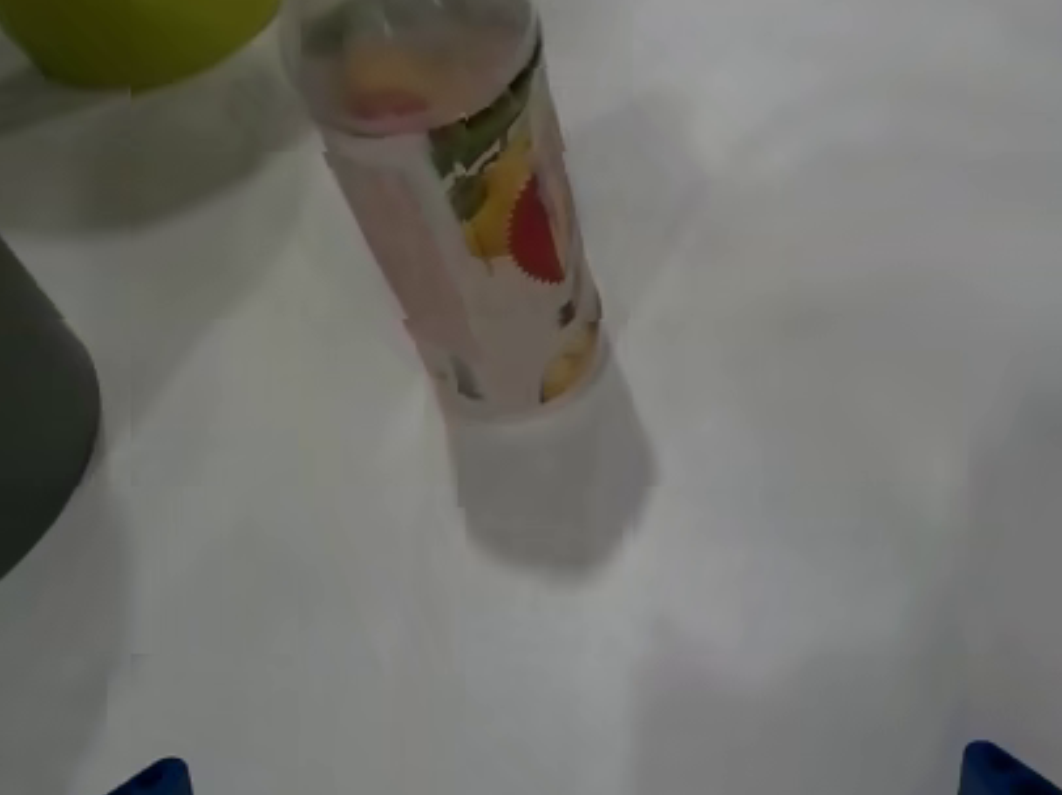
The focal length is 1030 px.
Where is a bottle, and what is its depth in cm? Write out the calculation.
Position in the image: (451, 137)
Edge pixels: (316, 125), (542, 35)
Apparent span = sqrt((542 - 316)^2 + (125 - 35)^2) = 243 px
True span: about 6.3 cm
Distance = focal length * true span / apparent span = 1030 * 6.3 / 243 = 26.7 cm
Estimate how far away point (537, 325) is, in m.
0.336
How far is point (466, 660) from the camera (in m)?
0.337
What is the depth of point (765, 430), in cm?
36.2
